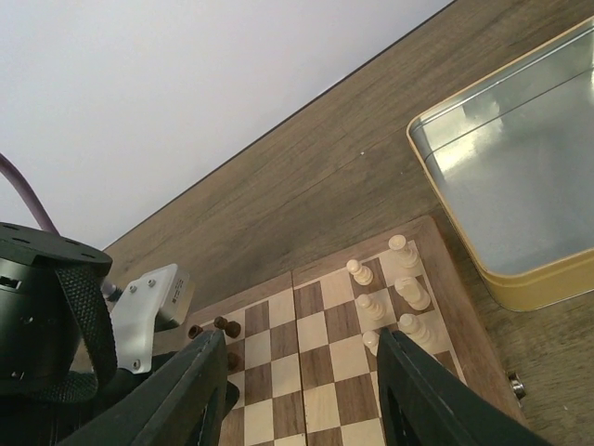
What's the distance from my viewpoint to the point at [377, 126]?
Approximately 0.451 m.
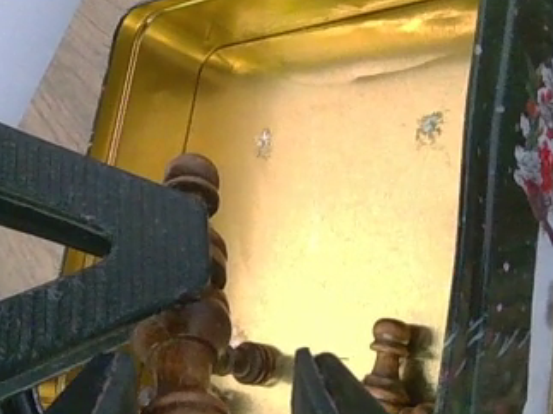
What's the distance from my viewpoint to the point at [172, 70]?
Approximately 0.299 m.
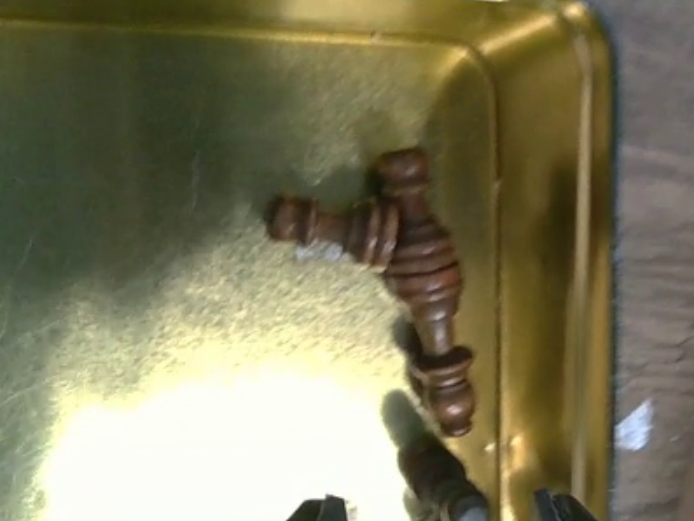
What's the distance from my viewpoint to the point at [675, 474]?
Approximately 0.197 m.
